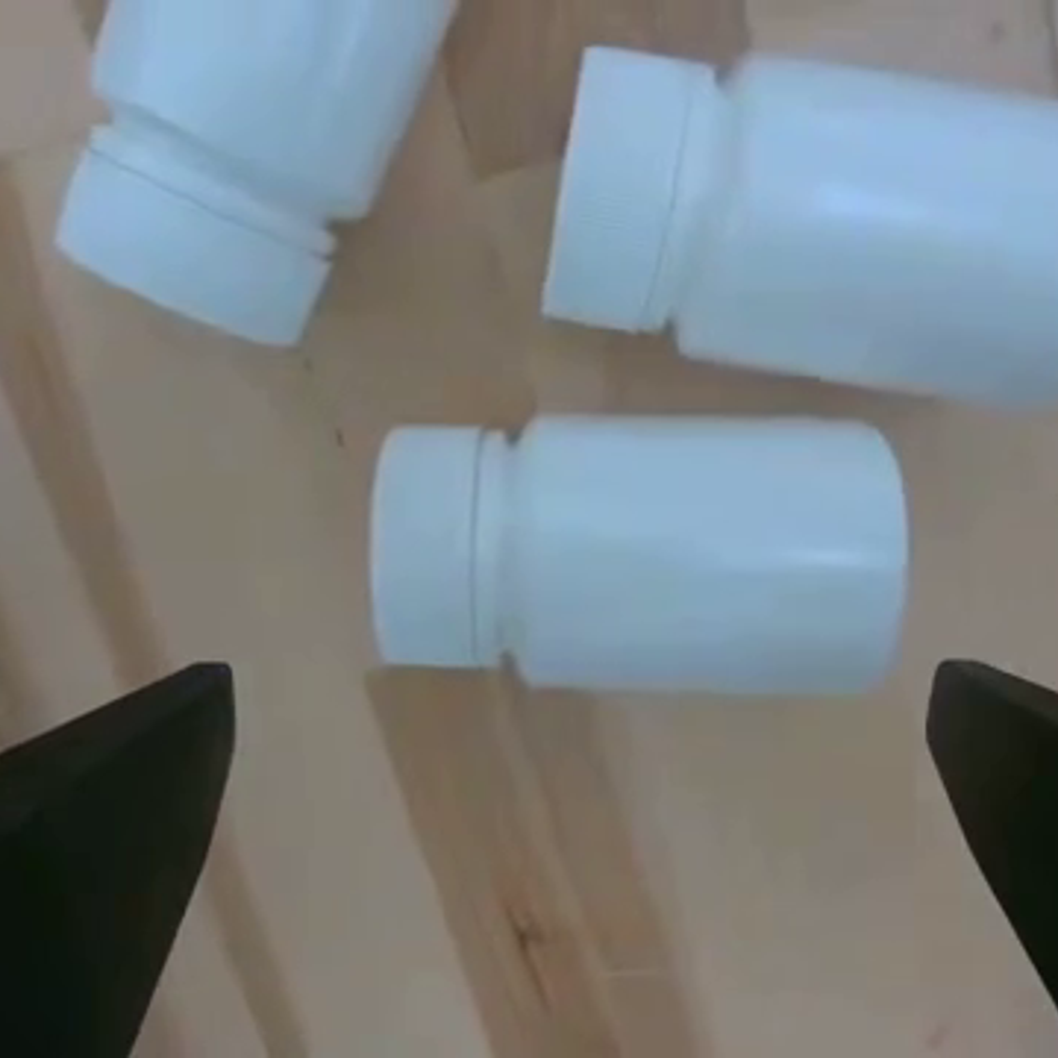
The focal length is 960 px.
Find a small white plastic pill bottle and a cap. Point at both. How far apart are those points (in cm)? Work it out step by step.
Small white plastic pill bottle: pixel (260, 89), depth ≈ 11.7 cm
Cap: pixel (639, 89), depth ≈ 11.5 cm
Offset across the image ≈ 4.6 cm
Depth offset = 11.7 - 11.5 = 0.2 cm
Total distance = √(offset across the image² + depth offset²) = √(4.6² + 0.2²) = 4.6 cm
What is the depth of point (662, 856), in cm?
17.5
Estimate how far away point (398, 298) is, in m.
0.15
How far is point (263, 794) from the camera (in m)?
0.18
